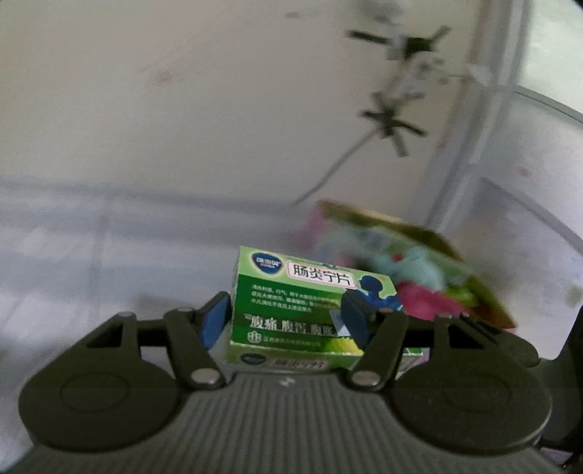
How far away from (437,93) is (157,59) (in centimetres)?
67.4

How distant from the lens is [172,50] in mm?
327

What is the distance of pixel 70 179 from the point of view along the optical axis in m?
0.368

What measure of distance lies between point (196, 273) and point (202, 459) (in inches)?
11.07

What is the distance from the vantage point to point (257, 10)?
13.14 inches

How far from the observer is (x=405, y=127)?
0.597 m

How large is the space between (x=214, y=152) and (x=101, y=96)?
0.784 feet

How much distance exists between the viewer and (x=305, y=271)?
161mm

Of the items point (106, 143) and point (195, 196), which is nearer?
point (106, 143)

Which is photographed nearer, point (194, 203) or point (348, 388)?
point (348, 388)

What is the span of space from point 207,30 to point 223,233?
341mm

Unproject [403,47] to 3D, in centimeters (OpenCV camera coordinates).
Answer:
(26.9, -43.6, 45.3)

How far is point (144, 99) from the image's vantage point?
0.357 metres

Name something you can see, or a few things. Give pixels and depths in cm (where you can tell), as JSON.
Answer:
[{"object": "cable", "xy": [347, 155]}, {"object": "pink box", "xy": [419, 284], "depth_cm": 29.5}, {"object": "pale wall", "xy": [182, 109], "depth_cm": 39.7}]

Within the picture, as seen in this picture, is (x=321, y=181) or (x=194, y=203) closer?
(x=194, y=203)

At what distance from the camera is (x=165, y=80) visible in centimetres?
35.4

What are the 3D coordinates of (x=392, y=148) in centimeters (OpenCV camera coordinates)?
(27.2, -23.2, 62.3)

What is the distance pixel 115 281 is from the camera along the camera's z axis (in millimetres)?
244
